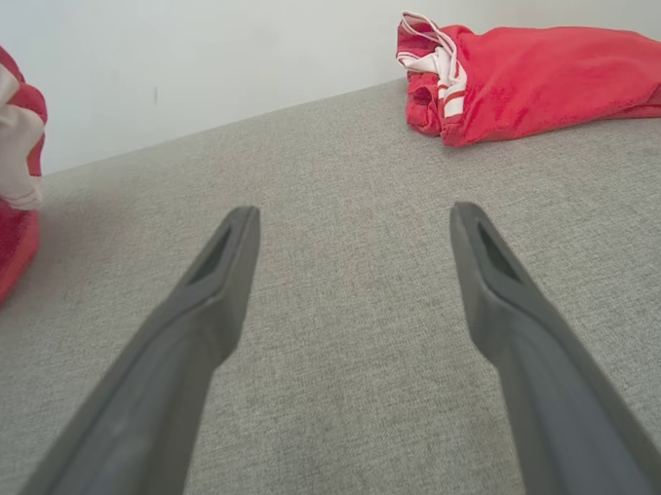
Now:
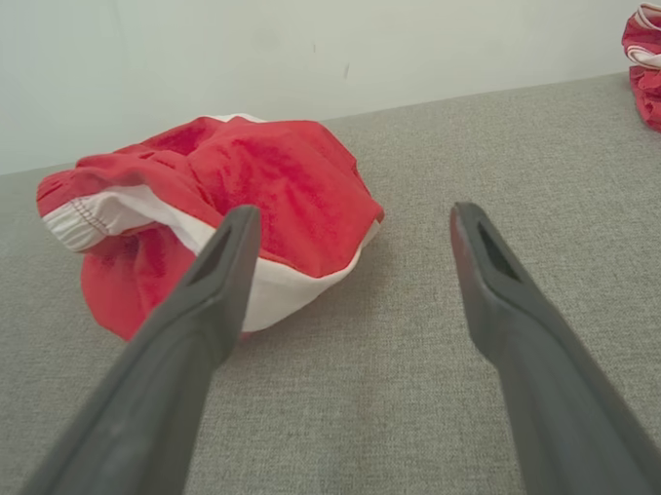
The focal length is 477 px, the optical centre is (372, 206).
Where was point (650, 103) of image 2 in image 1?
[413, 106]
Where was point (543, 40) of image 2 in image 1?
[347, 49]
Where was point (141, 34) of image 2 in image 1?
out of view
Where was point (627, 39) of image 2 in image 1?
[401, 46]
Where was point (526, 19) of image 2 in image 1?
[327, 31]
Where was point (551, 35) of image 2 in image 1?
[354, 44]
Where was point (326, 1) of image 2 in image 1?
[115, 27]
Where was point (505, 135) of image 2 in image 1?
[284, 152]
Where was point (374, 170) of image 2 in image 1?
[149, 205]
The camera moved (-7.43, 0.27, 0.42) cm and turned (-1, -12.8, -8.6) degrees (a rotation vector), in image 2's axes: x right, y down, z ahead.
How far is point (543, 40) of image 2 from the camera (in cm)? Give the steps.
Match in image 1: (347, 49)
Lens distortion: small
With the camera's turn undone = (347, 49) rotated by (1, 12.8, 8.6) degrees = (479, 43)
Parallax in x = 479 − 543 = -64 px
Pixels from centre = 479 − 372 = 107 px
Depth = (focal length × move right − pixels from centre × move ahead) ÷ parallax = (477 × (-7.43) − 107 × 0.42) ÷ (-64) = (-3544.11 − 44.94) ÷ (-64) = -3589.05 ÷ (-64) = 56.1 cm
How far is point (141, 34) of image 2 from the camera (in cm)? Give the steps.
Match in image 1: out of view, so can't triangulate
Depth ≈ 60.1 cm
